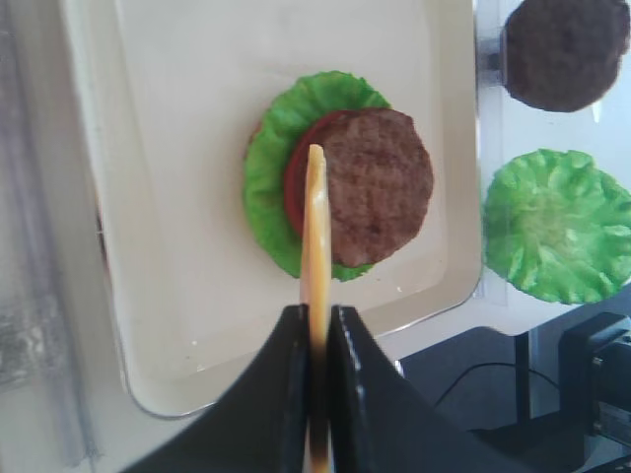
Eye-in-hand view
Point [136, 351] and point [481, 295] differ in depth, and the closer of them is point [136, 351].
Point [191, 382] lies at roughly 264 millimetres from the camera.
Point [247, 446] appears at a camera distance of 63 millimetres.
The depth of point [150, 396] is 245 millimetres.
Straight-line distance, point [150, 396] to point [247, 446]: 206 millimetres.
